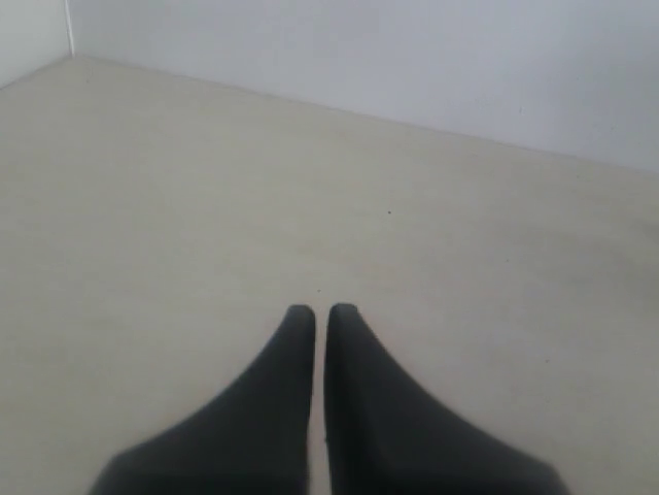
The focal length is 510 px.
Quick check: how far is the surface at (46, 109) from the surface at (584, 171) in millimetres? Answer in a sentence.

They're about 629 mm apart.

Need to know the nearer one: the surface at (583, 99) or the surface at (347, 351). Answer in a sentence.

That would be the surface at (347, 351).

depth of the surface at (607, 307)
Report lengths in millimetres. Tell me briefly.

418 mm from the camera.

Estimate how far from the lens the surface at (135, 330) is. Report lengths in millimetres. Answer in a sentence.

The surface at (135, 330) sits about 342 mm away.

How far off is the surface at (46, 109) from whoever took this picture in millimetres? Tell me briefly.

Close to 576 mm.

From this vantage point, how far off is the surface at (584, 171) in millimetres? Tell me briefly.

Roughly 615 mm from the viewpoint.

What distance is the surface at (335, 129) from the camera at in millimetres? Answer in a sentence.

The camera is 629 mm from the surface at (335, 129).

